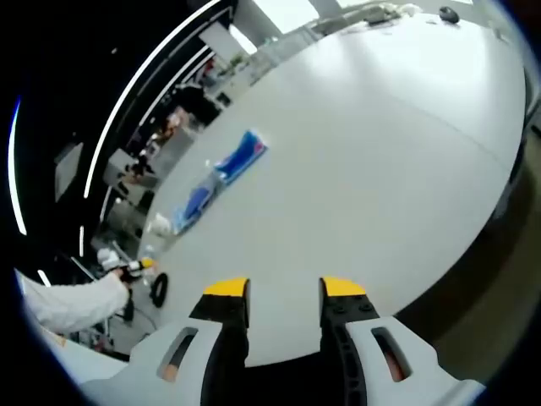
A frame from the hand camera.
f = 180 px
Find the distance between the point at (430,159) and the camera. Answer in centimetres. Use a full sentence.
The distance between the lens and the point at (430,159) is 15.1 centimetres.
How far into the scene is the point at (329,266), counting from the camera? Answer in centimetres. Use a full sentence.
Relative to the camera, the point at (329,266) sits at a depth of 17.2 centimetres.
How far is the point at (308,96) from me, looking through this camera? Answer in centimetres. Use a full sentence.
The point at (308,96) has a depth from the camera of 40.3 centimetres.
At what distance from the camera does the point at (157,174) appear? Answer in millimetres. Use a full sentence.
In camera coordinates, the point at (157,174) has a depth of 1163 millimetres.
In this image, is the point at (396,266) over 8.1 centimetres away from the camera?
Yep.
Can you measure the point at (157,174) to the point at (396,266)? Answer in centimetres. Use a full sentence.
The direct distance between the point at (157,174) and the point at (396,266) works out to 151.1 centimetres.
